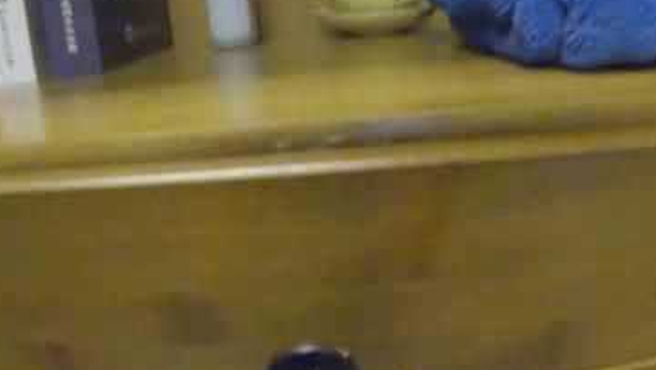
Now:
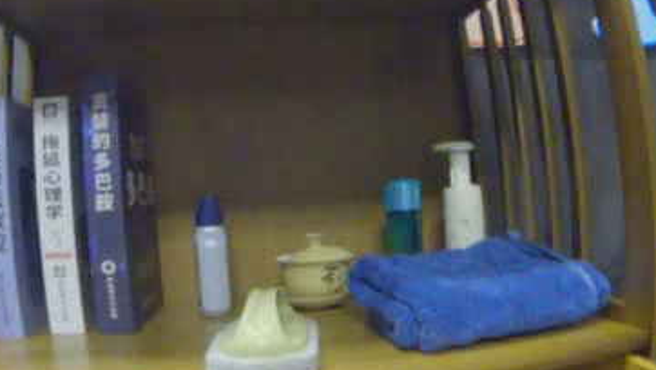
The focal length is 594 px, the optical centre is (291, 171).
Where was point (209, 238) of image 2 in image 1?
out of view
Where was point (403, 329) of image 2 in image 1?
[532, 21]
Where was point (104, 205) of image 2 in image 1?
out of view
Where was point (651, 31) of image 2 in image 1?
out of view
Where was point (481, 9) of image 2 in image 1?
out of view
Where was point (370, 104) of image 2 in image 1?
out of view
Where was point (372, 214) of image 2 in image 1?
out of view
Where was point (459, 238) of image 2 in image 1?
out of view
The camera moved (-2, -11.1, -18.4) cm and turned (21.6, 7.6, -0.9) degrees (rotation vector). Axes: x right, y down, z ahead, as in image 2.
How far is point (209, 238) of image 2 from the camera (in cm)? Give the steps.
In image 1: out of view, so can't triangulate
Depth ≈ 60.1 cm
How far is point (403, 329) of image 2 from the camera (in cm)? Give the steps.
In image 1: (532, 21)
Lens distortion: too large to triangulate
Depth ≈ 40.7 cm
